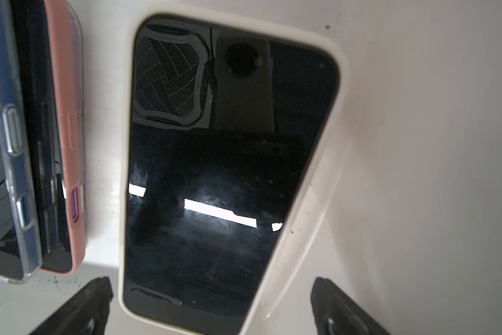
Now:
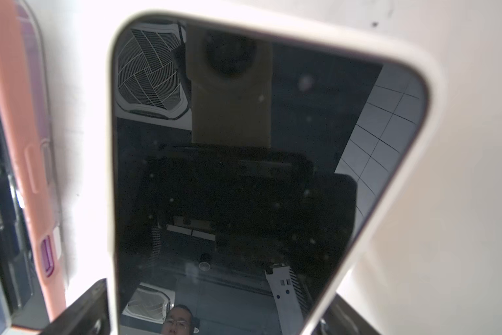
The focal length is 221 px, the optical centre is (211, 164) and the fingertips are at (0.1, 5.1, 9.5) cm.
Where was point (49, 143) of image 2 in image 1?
[81, 115]
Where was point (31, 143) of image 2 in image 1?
[71, 110]
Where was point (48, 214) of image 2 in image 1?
[78, 170]
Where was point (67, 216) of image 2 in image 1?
[89, 179]
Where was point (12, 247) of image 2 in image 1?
[48, 197]
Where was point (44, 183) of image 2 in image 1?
[77, 144]
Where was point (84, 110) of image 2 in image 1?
[109, 91]
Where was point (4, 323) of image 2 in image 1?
[37, 261]
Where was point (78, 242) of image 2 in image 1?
[97, 201]
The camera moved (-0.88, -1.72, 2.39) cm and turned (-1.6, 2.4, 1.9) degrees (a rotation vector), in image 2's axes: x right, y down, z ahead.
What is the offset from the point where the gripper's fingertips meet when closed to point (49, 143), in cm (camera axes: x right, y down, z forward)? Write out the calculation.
Same point in image 1: (81, 115)
Lens distortion: small
With the camera's turn undone = (81, 115) rotated by (1.6, -2.4, -1.9) degrees = (66, 112)
Shift in y = 112 - 143 = -31 px
Pixels from centre = 112 - 164 = -52 px
Depth = (focal length × move down - pixels from centre × move ahead) / shift = (221 × (-1.72) - (-52) × 2.39) / (-31) = (-380.12 - (-124.28)) / (-31) = -255.84 / (-31) = 8.3 cm
Right of the camera = (x - centre x) × depth / focal length = (49 - 211) × 8.3 / 221 = -6.1 cm
Down from the camera = (y - centre y) × depth / focal length = (143 - 164) × 8.3 / 221 = -0.8 cm
Offset = (right, down, depth) - fingertips = (-6.1, -0.8, 8.3) - (0.1, 5.1, 9.5) = (-6.2, -5.9, -1.2) cm
If I closed now, would that point be between the fingertips? no
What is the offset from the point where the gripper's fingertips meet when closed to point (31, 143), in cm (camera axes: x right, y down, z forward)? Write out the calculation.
Same point in image 1: (71, 110)
Lens distortion: small, but non-square pixels can throw off triangulation
Estimated depth ≈ 7.7 cm
Right of the camera = (x - centre x) × depth / focal length = (31 - 211) × 7.7 / 221 = -6.3 cm
Down from the camera = (y - centre y) × depth / focal length = (143 - 164) × 7.7 / 221 = -0.7 cm
Offset = (right, down, depth) - fingertips = (-6.3, -0.7, 7.7) - (0.1, 5.1, 9.5) = (-6.4, -5.8, -1.8) cm
If I closed now, would that point be between the fingertips? no
